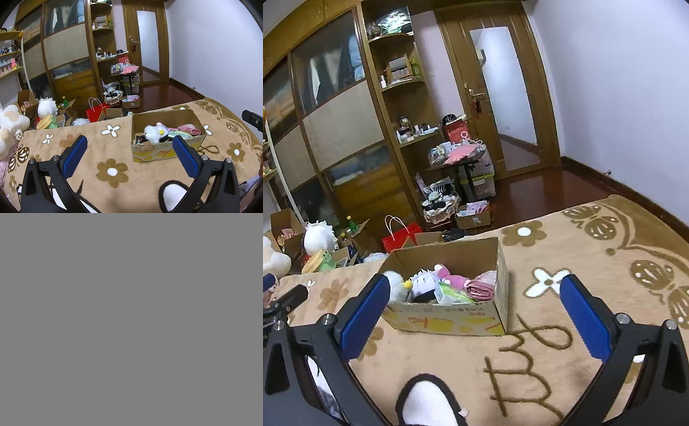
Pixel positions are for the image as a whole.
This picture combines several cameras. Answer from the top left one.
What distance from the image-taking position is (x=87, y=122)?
943 mm

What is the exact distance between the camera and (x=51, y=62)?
3.154 feet

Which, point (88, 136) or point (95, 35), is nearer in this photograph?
point (88, 136)

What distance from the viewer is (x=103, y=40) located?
4.026 ft

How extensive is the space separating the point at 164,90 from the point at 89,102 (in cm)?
140.4

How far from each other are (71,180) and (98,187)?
4.39 inches

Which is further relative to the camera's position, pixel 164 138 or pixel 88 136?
pixel 88 136

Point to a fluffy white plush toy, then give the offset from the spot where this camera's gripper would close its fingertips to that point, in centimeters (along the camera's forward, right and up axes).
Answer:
(152, 131), offset (14.0, 6.2, -3.4)

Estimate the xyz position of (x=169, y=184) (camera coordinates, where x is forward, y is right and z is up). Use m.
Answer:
(0.229, 0.121, -0.240)

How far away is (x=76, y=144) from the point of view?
0.082 metres

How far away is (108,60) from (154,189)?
1.553m

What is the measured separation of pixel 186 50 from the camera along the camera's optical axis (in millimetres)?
1423

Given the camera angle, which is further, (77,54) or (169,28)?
(169,28)

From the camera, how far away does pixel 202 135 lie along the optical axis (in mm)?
246

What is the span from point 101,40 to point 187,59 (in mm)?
1502

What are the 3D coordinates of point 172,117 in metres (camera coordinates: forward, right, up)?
(0.384, 0.172, -0.043)

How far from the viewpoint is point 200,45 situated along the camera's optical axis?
3.541 feet

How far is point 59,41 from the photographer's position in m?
0.858
